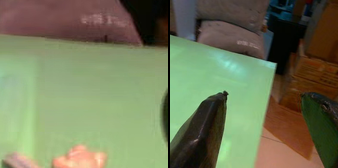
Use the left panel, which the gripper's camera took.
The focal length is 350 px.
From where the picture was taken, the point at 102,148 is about 391 mm away.
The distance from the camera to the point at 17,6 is 861 mm.
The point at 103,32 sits 909 mm from the camera.
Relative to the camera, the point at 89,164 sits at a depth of 339 mm.
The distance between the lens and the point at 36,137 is 393 mm.
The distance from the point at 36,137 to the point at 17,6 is 545 mm.
